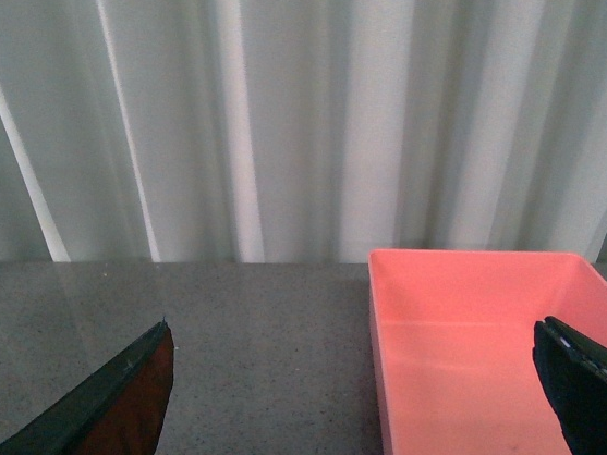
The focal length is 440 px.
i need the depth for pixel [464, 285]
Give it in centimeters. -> Estimated at 53.3 centimeters.
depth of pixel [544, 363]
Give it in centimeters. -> Roughly 9.6 centimeters from the viewpoint.
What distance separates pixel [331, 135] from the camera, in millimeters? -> The depth is 616 millimeters.
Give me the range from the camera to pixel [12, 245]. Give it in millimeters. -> Estimated at 726 millimeters.
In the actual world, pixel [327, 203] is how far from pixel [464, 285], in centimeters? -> Looks like 24.3 centimeters.
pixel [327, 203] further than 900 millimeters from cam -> No
